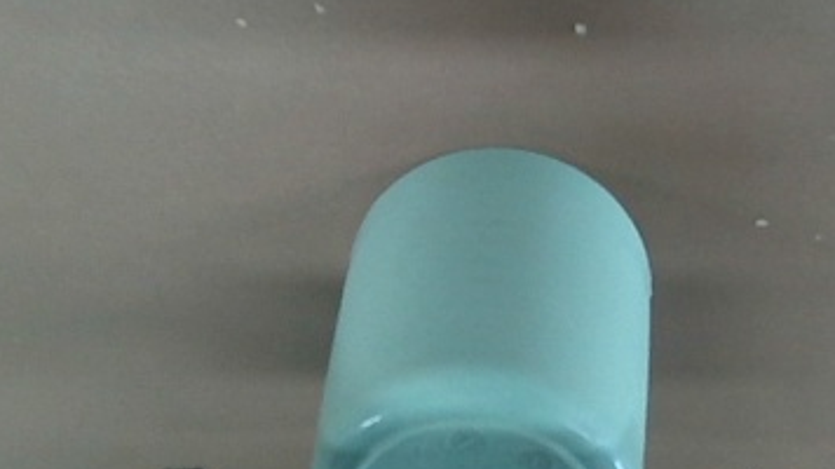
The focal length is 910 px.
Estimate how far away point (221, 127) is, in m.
0.21
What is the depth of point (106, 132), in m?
0.21
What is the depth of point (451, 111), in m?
0.21
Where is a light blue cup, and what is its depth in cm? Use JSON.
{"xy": [479, 446], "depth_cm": 14.4}
